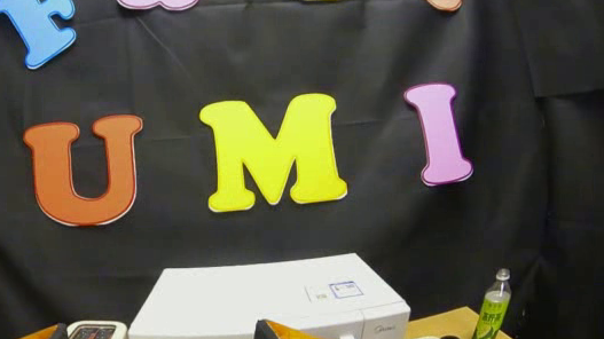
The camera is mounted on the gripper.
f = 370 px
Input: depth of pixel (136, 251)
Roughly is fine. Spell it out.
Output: Seventy-six centimetres.
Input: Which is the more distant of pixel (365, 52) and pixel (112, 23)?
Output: Pixel (365, 52).
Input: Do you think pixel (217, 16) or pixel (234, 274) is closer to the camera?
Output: Pixel (234, 274).
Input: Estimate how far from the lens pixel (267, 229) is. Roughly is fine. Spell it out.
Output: Eighty-six centimetres.
